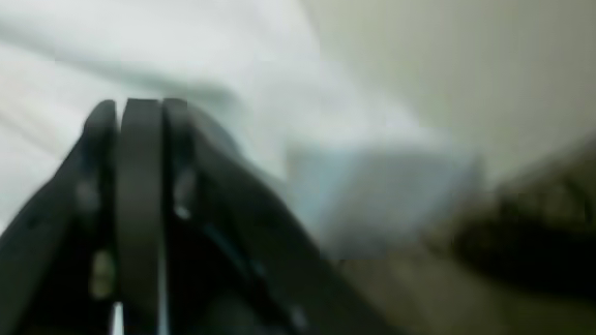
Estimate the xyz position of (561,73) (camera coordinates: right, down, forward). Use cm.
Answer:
(5.9, -2.1, 14.4)

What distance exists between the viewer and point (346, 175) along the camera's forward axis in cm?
14.4

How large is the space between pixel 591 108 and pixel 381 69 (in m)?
0.05

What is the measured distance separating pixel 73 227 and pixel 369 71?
84 mm

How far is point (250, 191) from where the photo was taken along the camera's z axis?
0.09m

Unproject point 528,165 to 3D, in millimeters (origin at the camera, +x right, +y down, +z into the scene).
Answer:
(53, 0, 149)

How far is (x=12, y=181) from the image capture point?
140 mm

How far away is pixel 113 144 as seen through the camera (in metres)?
0.10

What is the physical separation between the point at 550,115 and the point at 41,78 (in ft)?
0.40

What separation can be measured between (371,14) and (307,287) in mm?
83

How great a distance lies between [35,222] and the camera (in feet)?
0.25

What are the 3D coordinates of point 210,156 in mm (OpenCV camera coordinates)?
(-15, -2, 97)

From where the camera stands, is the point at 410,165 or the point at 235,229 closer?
the point at 235,229

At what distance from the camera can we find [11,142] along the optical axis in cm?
13.8

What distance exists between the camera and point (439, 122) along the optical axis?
144mm

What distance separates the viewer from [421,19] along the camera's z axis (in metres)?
0.14

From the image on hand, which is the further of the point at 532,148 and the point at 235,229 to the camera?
the point at 532,148

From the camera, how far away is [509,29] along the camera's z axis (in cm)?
14.1

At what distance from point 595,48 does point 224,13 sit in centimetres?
8.5

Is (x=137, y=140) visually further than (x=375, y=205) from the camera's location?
No

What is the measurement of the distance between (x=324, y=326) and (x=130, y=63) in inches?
3.60
